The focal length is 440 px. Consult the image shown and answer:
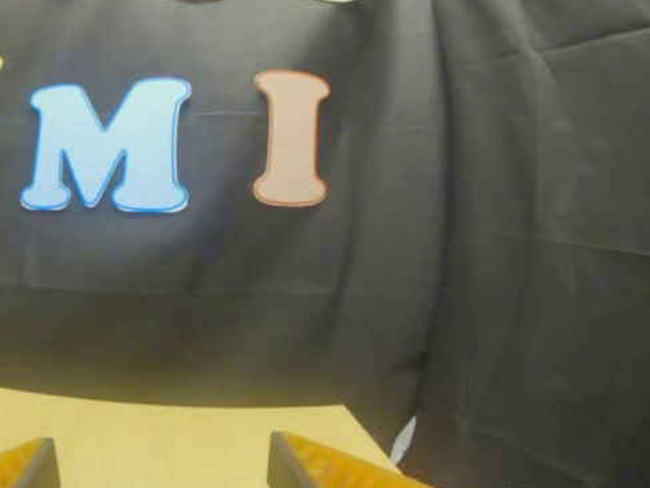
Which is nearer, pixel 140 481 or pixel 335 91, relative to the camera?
pixel 140 481

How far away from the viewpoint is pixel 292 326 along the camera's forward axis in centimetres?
80.8

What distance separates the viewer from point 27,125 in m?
0.651

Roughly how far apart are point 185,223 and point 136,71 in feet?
1.181

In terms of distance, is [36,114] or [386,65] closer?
[36,114]

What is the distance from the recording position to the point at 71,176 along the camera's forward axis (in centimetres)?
68.1

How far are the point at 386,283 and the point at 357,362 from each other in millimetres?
186

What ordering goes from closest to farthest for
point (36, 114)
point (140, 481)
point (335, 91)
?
point (140, 481) < point (36, 114) < point (335, 91)

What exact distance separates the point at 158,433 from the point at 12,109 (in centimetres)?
74.8

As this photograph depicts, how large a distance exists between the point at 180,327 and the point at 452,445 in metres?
0.606

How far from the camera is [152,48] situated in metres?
0.722

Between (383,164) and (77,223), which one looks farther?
(383,164)

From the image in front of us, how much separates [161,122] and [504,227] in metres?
0.677

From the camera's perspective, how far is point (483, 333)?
75.4cm

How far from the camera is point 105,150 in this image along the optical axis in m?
0.699

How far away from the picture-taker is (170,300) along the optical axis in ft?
2.426

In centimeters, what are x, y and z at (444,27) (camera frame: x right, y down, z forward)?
(33.4, -55.1, 86.6)

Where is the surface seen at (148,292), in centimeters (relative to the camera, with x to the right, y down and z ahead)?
(-31.9, 10.4, 72.7)

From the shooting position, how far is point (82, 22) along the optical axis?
677 mm

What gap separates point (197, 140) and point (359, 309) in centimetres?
48.2

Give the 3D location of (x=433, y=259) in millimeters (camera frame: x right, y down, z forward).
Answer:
(232, 35, 877)

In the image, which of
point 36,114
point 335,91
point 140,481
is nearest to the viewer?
point 140,481

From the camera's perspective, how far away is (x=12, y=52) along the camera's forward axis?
63.3 cm
